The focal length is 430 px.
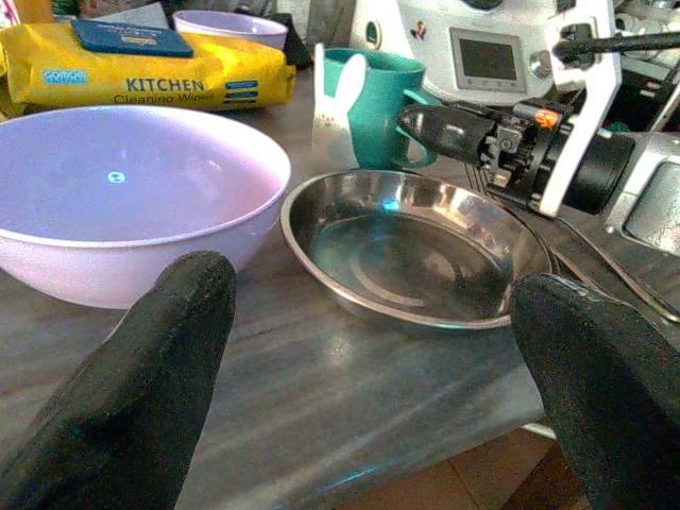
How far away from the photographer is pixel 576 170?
23.2cm

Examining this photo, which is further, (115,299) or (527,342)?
(115,299)

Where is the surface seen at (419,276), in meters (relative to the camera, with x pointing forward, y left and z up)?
(0.259, -0.046, -0.013)

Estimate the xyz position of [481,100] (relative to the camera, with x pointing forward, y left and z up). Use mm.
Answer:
(563, -183, 203)

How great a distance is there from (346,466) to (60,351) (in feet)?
0.420

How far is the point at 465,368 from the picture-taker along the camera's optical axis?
0.208 m

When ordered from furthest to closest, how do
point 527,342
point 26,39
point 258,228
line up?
point 26,39, point 258,228, point 527,342

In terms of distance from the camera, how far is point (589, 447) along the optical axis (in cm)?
7.2

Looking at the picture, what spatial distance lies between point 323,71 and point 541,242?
0.611 feet

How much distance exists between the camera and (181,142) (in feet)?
0.825

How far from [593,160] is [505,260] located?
0.076 meters

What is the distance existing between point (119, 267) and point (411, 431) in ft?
0.432

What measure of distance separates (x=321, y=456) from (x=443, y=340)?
0.089 meters

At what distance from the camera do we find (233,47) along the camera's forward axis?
41.4cm

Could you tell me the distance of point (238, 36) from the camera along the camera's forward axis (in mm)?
473

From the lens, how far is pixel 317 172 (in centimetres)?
35.4

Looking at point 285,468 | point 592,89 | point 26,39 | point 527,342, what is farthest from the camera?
point 26,39

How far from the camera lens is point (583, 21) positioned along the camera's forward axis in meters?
0.226

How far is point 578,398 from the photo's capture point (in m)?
0.075

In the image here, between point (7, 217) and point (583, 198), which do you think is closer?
point (7, 217)

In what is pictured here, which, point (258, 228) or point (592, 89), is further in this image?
point (592, 89)

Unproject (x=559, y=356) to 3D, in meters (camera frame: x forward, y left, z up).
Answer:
(0.081, -0.041, -0.019)

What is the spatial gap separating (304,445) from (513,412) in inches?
3.90
